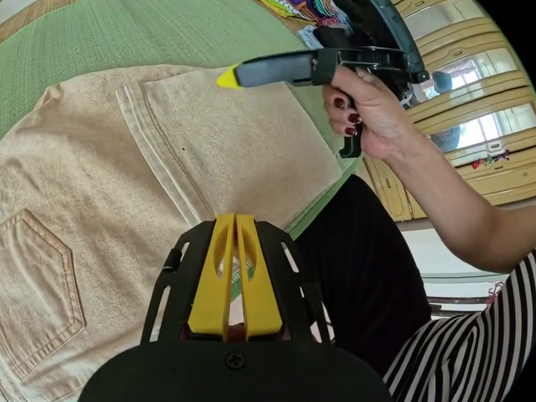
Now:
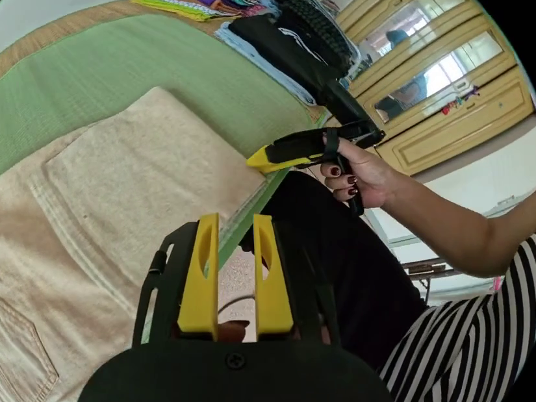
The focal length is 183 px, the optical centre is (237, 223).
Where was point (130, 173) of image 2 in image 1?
[236, 124]
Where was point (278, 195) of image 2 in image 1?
[345, 188]
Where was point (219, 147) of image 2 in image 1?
[311, 131]
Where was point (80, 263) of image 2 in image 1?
[167, 194]
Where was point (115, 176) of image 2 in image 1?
[221, 122]
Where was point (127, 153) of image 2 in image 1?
[234, 106]
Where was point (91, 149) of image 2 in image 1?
[198, 89]
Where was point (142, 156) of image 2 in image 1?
[248, 114]
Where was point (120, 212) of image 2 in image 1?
[222, 156]
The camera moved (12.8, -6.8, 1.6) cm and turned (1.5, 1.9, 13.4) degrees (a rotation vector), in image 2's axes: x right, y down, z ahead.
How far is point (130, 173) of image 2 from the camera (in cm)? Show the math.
In image 1: (236, 124)
Lens distortion: too large to triangulate
Depth ≈ 26.3 cm
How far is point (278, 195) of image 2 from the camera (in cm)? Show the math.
In image 1: (345, 188)
Lens distortion: too large to triangulate
Depth ≈ 37.4 cm
